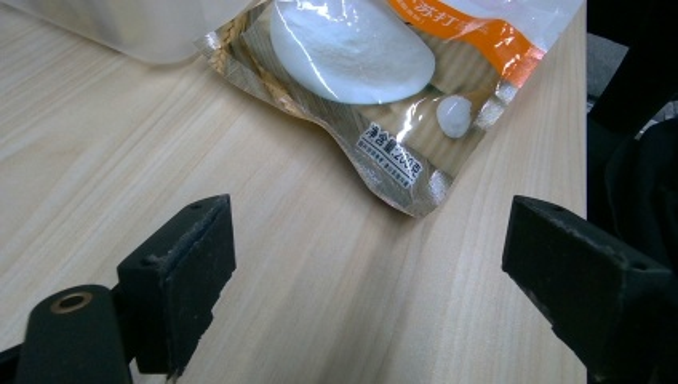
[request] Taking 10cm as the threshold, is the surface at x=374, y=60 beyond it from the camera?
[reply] Yes
